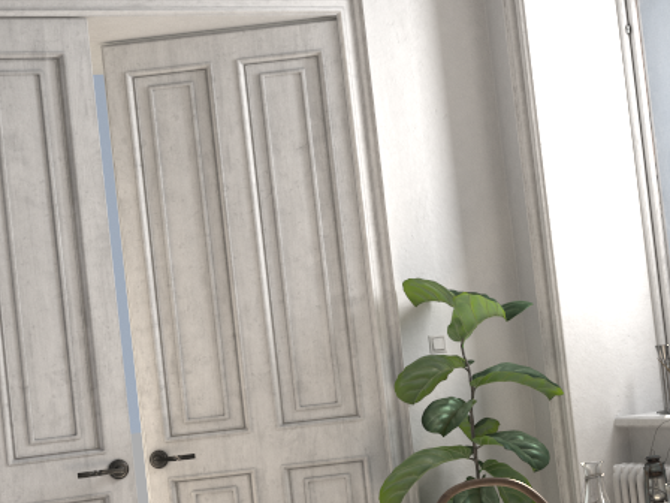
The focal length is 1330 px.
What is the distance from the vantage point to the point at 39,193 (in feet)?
17.7

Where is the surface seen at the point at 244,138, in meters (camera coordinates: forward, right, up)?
(5.85, -0.39, 0.49)

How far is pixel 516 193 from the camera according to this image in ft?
19.4

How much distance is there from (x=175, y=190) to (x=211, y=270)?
38 cm

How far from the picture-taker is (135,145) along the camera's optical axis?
5.89m

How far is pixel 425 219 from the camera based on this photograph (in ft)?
19.3

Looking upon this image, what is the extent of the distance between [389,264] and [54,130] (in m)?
1.49

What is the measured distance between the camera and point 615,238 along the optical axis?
226 inches

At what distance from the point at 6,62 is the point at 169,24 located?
28.7 inches

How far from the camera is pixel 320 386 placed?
5.76 m

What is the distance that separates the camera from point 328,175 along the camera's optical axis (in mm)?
5831

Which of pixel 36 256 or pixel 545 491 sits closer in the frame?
pixel 36 256

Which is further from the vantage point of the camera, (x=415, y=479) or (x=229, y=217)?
(x=229, y=217)

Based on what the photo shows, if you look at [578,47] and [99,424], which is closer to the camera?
[99,424]

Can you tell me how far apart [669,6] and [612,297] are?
1255mm

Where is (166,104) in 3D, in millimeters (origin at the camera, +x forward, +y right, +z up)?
(5916, -732, 642)

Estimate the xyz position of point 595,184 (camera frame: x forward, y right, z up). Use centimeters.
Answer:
(574, 114, 29)

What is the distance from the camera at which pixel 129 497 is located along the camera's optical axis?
5.34m

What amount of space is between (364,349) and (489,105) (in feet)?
4.16

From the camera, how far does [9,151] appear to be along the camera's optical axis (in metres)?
5.39

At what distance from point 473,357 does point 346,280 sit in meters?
0.67
